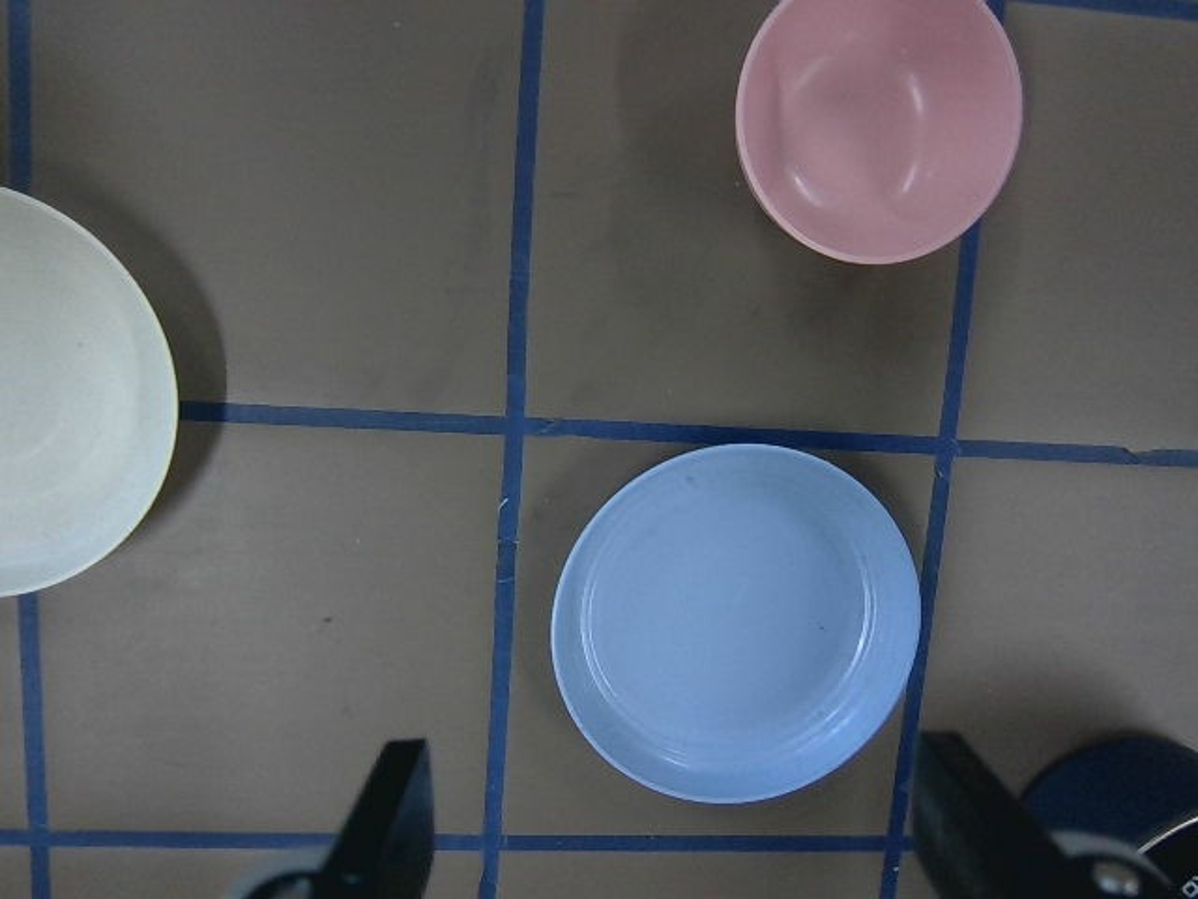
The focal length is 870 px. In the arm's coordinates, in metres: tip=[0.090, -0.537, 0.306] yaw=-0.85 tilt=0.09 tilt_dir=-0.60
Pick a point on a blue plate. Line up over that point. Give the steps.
Blue plate: at (738, 600)
Going straight down, the gripper lands at: (577, 505)
Error right in the image ≈ 0.089 m
Error up in the image ≈ -0.056 m
Image right, in the arm's axes = (cos(yaw), sin(yaw)) = (cos(-0.85), sin(-0.85)) = (0.660, -0.751)
Image up, in the arm's axes = (-sin(yaw), cos(yaw)) = (0.751, 0.660)
Move = error right · image right + error up · image up = 0.089 · (0.660, -0.751) + (-0.056) · (0.751, 0.660) = (0.017, -0.104) m
Target = tip + move = (0.090, -0.537) + (0.017, -0.104) = (0.107, -0.641) m
Distance to move = √(0.017² + (-0.104)²) = 0.105 m
Lined up before moving (within 0.02 m)? 0.105 ≥ 0.02, so no
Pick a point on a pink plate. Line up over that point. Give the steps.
Pink plate: at (880, 107)
Going straight down, the gripper lands at: (577, 505)
Error right in the image ≈ 0.158 m
Error up in the image ≈ 0.202 m
Image right, in the arm's axes = (cos(yaw), sin(yaw)) = (cos(-0.85), sin(-0.85)) = (0.660, -0.751)
Image up, in the arm's axes = (-sin(yaw), cos(yaw)) = (0.751, 0.660)
Move = error right · image right + error up · image up = 0.158 · (0.660, -0.751) + 0.202 · (0.751, 0.660) = (0.256, 0.015) m
Target = tip + move = (0.090, -0.537) + (0.256, 0.015) = (0.346, -0.522) m
Distance to move = √(0.256² + 0.015²) = 0.256 m
Lined up before moving (within 0.02 m)? 0.256 ≥ 0.02, so no
